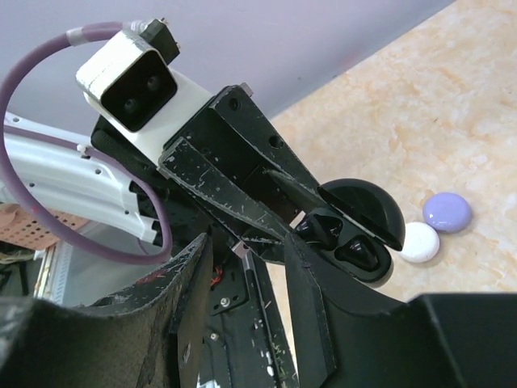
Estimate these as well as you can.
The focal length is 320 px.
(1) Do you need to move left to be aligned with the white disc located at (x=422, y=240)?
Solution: no
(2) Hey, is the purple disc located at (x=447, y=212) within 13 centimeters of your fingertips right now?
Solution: no
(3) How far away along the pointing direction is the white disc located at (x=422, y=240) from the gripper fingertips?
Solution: roughly 11.4 centimeters
